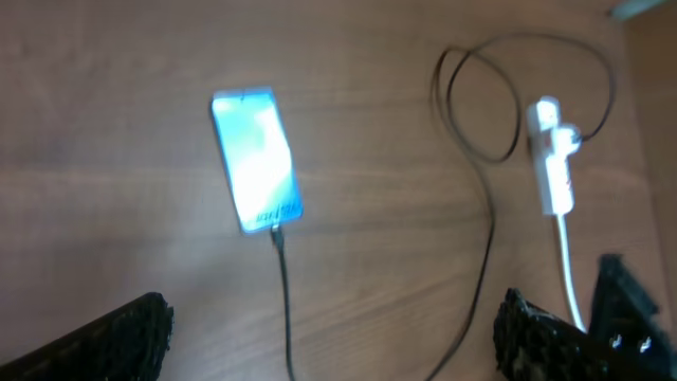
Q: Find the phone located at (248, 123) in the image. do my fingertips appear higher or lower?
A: lower
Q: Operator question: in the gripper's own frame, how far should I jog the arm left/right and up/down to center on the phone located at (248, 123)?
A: left 10.7 centimetres / down 3.3 centimetres
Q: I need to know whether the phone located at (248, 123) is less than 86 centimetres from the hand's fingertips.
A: yes
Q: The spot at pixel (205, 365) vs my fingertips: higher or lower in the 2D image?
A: lower
